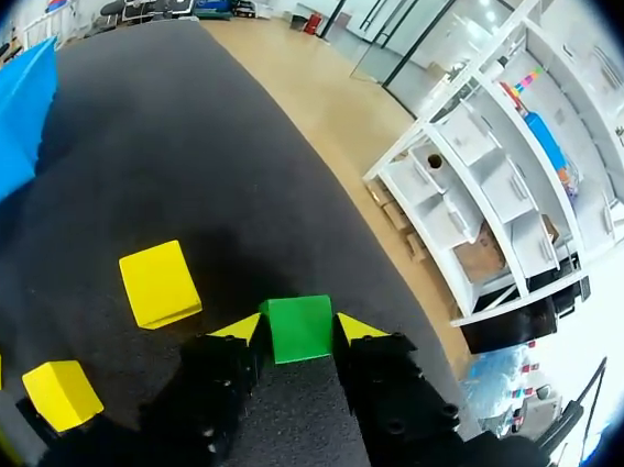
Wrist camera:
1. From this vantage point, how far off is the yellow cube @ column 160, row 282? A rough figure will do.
8 cm.
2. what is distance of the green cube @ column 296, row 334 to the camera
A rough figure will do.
10 cm.
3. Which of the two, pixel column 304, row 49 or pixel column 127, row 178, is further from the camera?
Pixel column 304, row 49.
